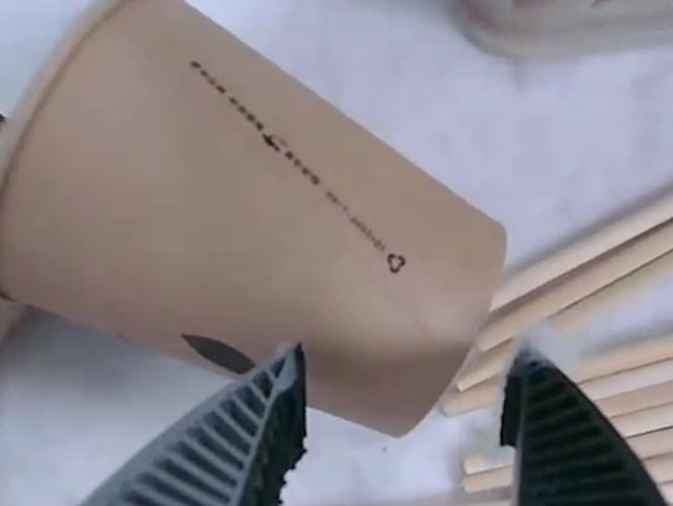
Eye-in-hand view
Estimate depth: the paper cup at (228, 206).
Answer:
About 11.9 cm.
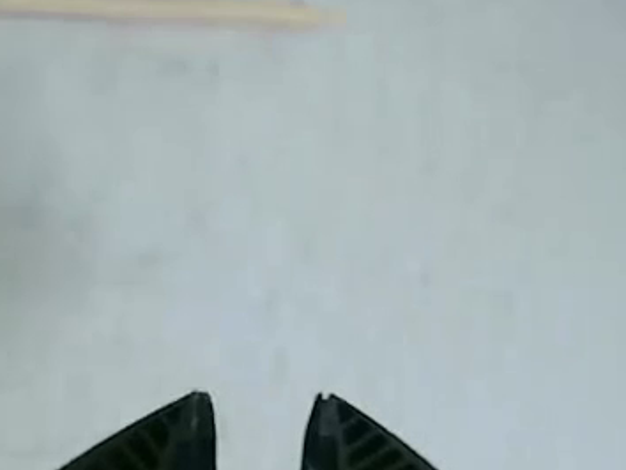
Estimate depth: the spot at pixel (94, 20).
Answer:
About 20.2 cm.
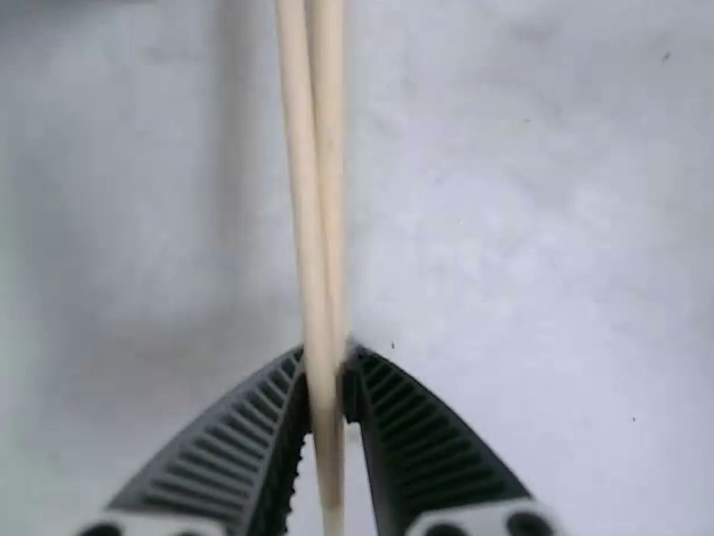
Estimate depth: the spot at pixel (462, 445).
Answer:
About 9.3 cm.
